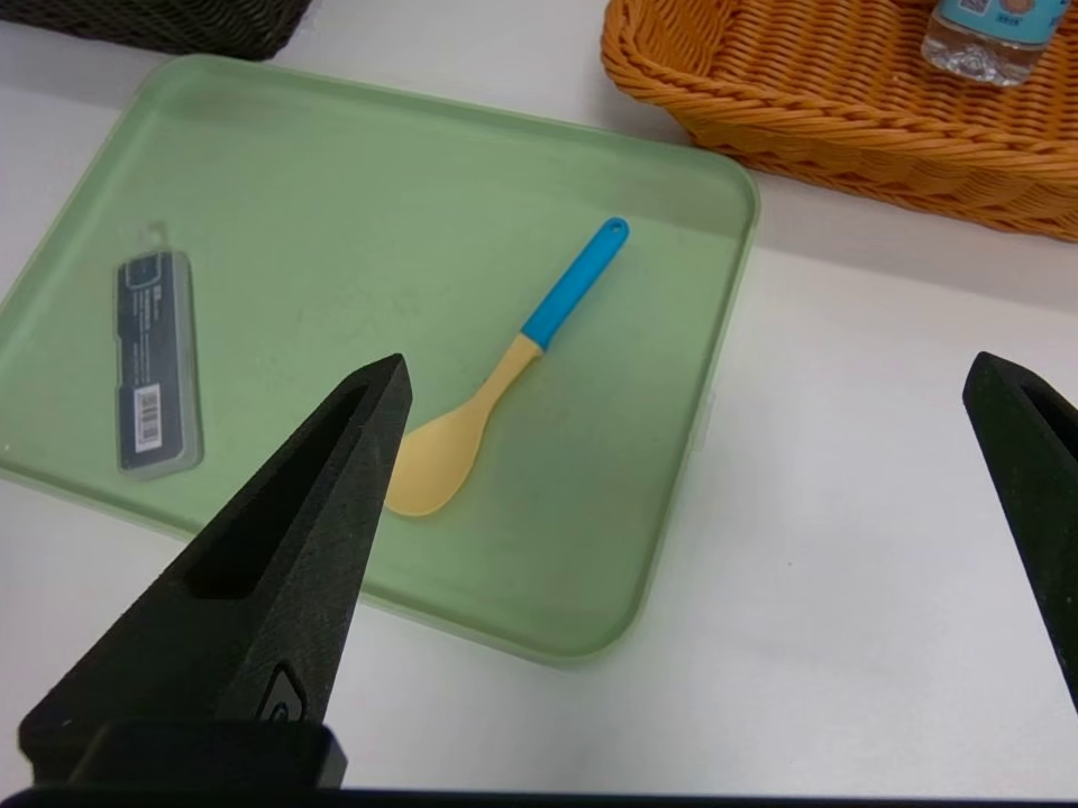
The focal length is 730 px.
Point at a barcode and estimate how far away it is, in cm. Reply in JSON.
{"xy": [149, 394], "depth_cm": 36.3}
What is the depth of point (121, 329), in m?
0.379
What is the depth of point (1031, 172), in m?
0.286
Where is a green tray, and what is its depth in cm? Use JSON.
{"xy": [378, 214], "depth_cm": 40.6}
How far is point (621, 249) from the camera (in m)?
0.370
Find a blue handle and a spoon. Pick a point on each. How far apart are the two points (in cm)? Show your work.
Blue handle: pixel (599, 250), depth ≈ 36.3 cm
Spoon: pixel (439, 447), depth ≈ 34.9 cm
Offset across the image ≈ 12.3 cm
Depth offset = 36.3 − 34.9 = 1.4 cm
Straight-line distance = √(offset across the image² + depth offset²) = √(12.3² + 1.4²) = 12.4 cm
